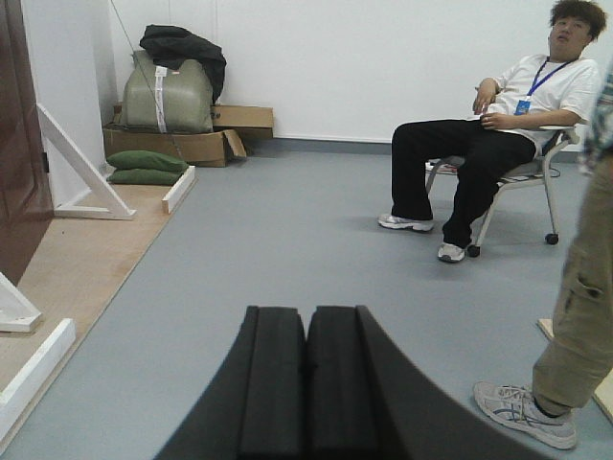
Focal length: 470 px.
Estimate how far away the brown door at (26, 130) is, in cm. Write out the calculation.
True span: about 100.2 cm
Edges: (26, 42), (26, 267)
Span in pixels = 267 - 42 = 225 px
Depth = focal length * true span / span in pixels = 470 * 100.2 / 225 = 209.3 cm
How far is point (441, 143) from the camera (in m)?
2.31
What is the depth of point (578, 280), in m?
1.10
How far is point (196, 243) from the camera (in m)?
2.26
